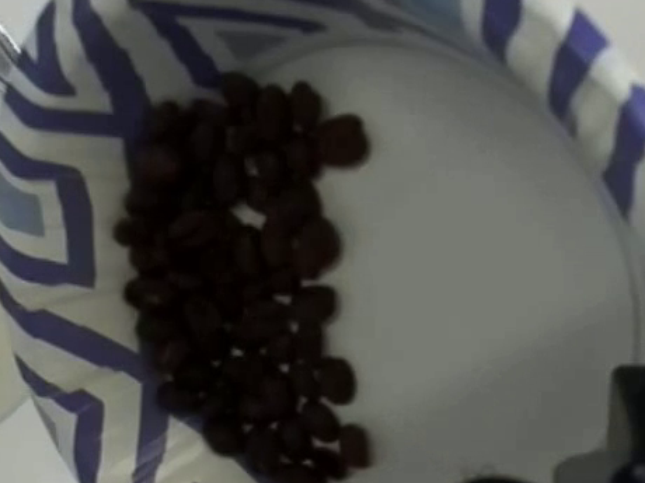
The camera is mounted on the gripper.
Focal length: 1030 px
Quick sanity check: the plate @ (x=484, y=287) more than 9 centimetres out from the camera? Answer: yes
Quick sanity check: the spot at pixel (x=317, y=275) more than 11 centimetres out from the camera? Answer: yes
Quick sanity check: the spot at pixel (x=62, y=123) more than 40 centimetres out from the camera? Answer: no
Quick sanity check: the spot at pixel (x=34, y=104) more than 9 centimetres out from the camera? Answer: yes
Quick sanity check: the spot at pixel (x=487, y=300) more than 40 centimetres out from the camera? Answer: no
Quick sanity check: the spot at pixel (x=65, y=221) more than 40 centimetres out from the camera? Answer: no
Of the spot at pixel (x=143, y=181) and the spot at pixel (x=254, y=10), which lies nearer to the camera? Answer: the spot at pixel (x=254, y=10)
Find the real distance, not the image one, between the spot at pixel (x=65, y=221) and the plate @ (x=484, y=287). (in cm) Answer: 7.9 centimetres
